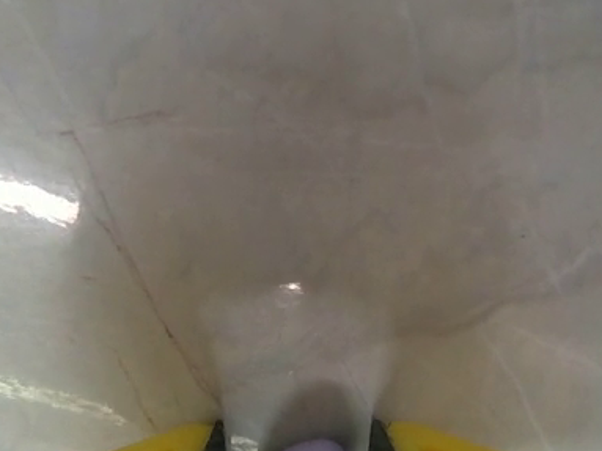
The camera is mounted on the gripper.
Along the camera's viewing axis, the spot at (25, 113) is 66 mm out.
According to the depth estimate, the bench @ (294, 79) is 65 mm from the camera.
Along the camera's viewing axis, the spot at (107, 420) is 89 mm out.
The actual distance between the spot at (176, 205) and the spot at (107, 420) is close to 38 mm.
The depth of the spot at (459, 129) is 68 mm.
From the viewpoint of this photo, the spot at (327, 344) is 83 mm away.
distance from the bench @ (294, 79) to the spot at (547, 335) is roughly 49 mm
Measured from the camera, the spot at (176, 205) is 72 mm away.
